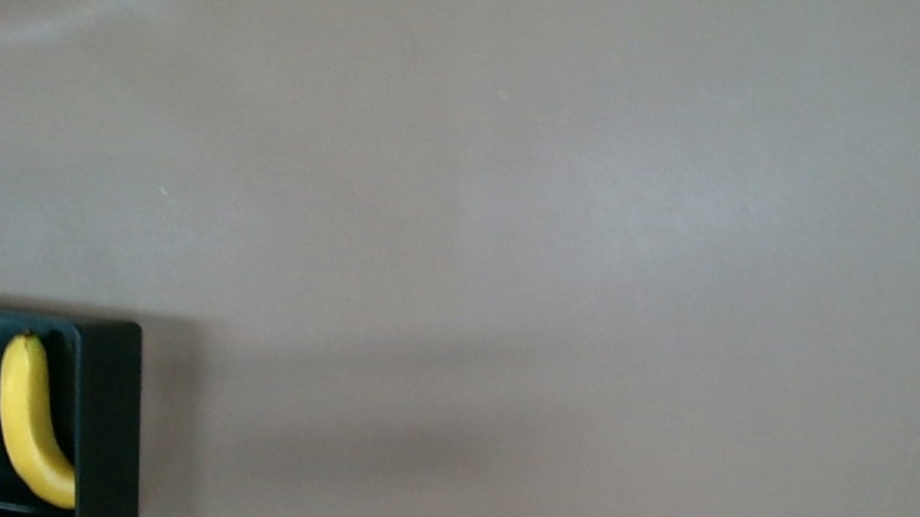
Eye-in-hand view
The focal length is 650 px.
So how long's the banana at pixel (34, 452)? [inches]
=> 6.4 in
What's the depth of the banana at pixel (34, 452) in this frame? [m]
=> 0.620 m
